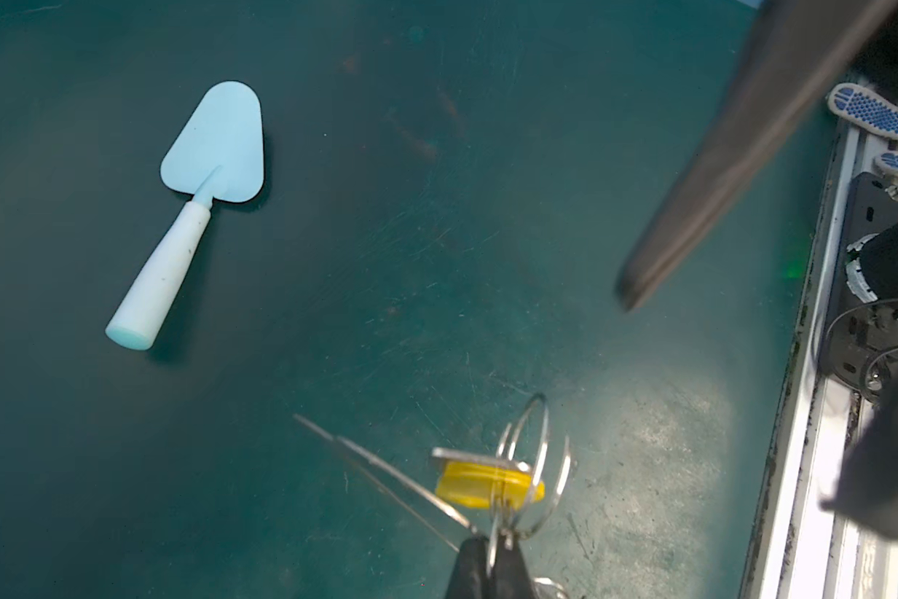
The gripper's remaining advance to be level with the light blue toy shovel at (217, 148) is 31.3cm.
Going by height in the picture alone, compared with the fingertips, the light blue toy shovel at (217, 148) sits higher.
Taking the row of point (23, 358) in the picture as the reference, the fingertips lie below it.
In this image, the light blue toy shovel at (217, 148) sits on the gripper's left.
